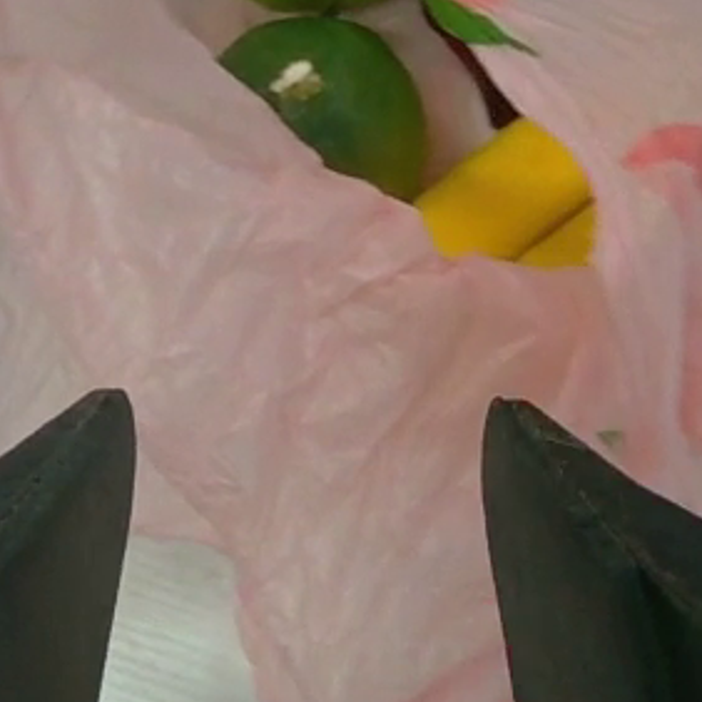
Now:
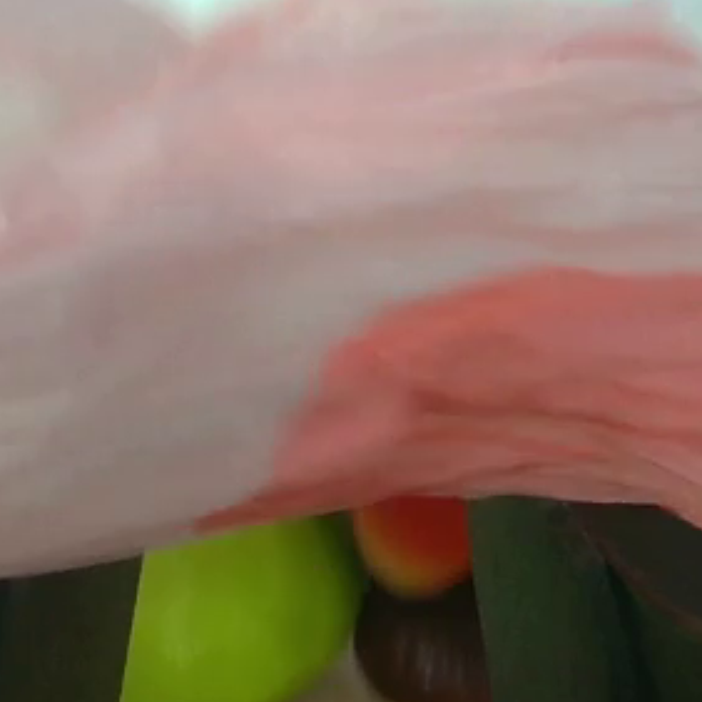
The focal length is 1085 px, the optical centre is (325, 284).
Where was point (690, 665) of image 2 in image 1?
on the gripper
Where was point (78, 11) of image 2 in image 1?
out of view
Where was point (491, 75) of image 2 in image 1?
out of view
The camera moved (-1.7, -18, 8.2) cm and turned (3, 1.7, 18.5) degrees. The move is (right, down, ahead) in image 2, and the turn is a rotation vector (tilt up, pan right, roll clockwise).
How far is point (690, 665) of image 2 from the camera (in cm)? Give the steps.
Same point in image 1: it moves with the camera, so can't triangulate
Depth: about 6.4 cm
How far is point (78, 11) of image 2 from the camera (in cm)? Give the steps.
Same point in image 1: out of view, so can't triangulate
Depth: about 33.2 cm
